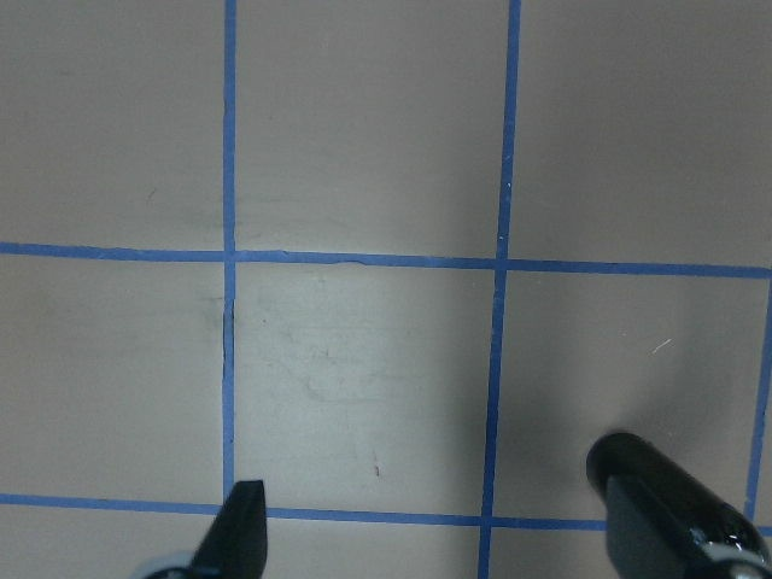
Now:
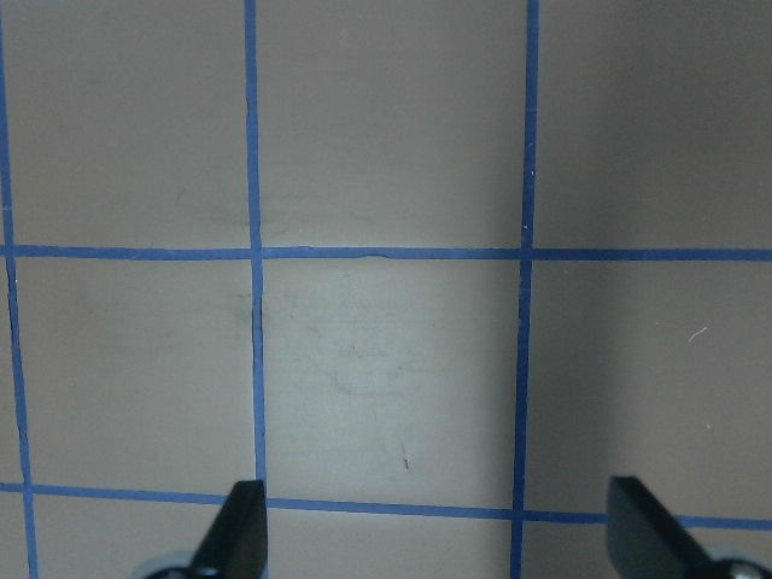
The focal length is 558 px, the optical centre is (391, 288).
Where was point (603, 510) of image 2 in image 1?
[567, 516]
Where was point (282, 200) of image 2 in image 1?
[258, 203]
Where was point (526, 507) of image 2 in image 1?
[494, 513]
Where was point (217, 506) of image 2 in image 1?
[185, 513]
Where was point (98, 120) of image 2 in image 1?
[66, 113]
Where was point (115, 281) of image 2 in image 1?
[79, 281]
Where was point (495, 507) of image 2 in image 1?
[464, 514]
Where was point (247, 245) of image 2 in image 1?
[221, 247]
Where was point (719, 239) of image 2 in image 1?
[684, 255]
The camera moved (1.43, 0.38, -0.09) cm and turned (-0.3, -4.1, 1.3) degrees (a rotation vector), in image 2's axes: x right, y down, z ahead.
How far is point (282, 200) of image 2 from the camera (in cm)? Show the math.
Same point in image 1: (258, 203)
Lens distortion: small
Corrected for the turn = (258, 203) rotated by (0.3, 4.1, -1.3) degrees = (298, 204)
Disparity in x = 298 - 282 = 16 px
Pixels from centre = 298 - 391 = -93 px
Depth = (focal length * move right - pixels from centre * move ahead) / disparity = (558 * 1.43 - (-93) * (-0.09)) / 16 = (797.94 - 8.37) / 16 = 789.57 / 16 = 49.3 cm
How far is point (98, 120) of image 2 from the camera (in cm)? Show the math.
Same point in image 1: (66, 113)
Lens distortion: small
Corrected for the turn = (66, 113) rotated by (0.3, 4.1, -1.3) degrees = (113, 123)
Disparity in x = 113 - 98 = 15 px
Pixels from centre = 113 - 391 = -278 px
Depth = (focal length * move right - pixels from centre * move ahead) / disparity = (558 * 1.43 - (-278) * (-0.09)) / 15 = (797.94 - 25.02) / 15 = 772.92 / 15 = 51.5 cm
